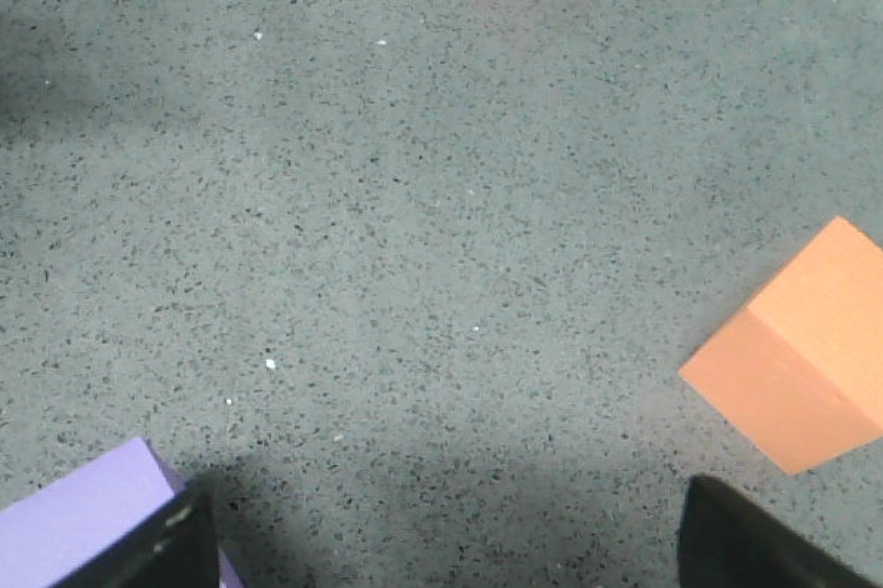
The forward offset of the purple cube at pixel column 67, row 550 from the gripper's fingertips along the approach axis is 6.3 cm.
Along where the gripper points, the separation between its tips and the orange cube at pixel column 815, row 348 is 13.3 cm.
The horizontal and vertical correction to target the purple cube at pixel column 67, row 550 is 10.3 cm to the left and 4.9 cm down.
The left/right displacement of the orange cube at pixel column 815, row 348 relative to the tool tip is 12.0 cm to the right.
